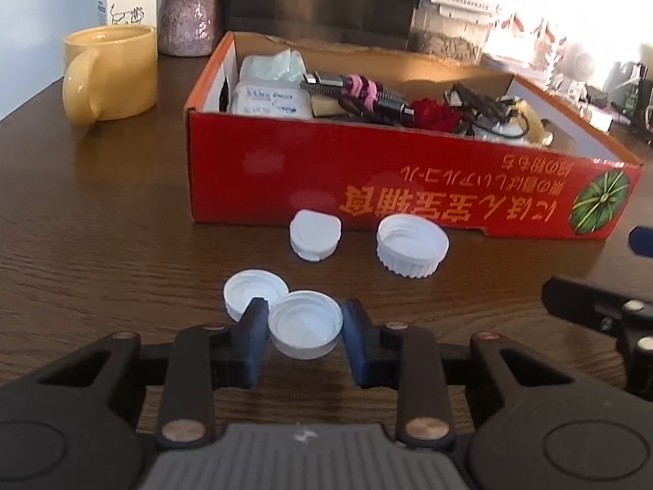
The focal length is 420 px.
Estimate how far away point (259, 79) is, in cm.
34.0
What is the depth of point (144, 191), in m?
0.26
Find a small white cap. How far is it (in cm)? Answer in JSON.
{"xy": [313, 233], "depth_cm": 22.6}
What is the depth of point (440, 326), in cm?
19.4
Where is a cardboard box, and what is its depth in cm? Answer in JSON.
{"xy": [254, 170], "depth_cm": 22.0}
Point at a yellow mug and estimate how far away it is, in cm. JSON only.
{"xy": [109, 62], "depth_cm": 31.8}
